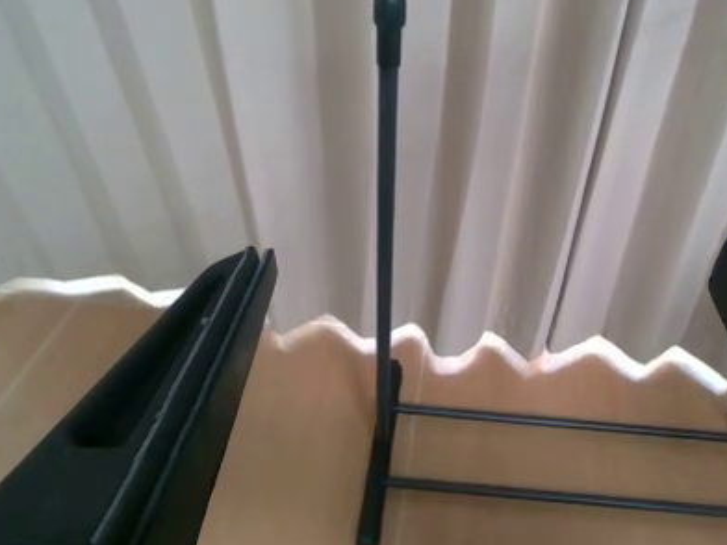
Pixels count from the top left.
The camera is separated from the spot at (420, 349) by 138 centimeters.
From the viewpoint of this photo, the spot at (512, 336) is 129 centimeters away.
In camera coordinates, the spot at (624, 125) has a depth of 92 centimeters.
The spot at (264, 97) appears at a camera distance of 104 centimeters.
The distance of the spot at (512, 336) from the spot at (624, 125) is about 54 centimeters.
